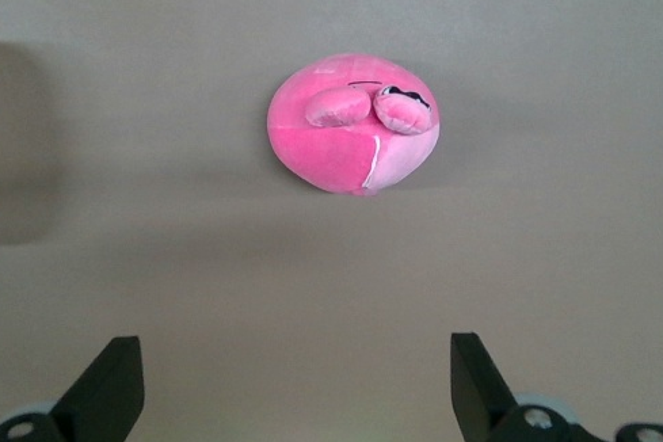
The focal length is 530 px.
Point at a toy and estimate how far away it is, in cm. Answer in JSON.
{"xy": [353, 125], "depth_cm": 50.0}
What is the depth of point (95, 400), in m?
0.120
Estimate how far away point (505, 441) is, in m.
0.101
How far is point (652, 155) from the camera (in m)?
0.661
